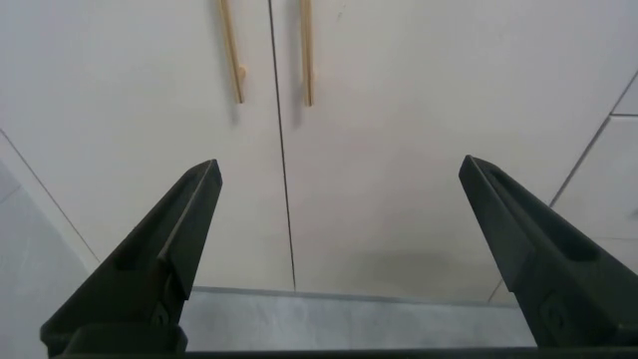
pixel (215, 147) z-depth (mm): 405
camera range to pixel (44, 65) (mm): 339
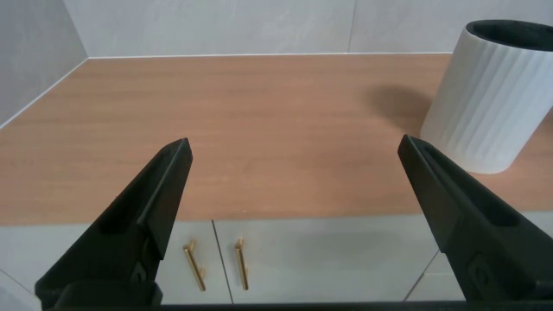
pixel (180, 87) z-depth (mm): 638
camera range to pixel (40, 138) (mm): 491
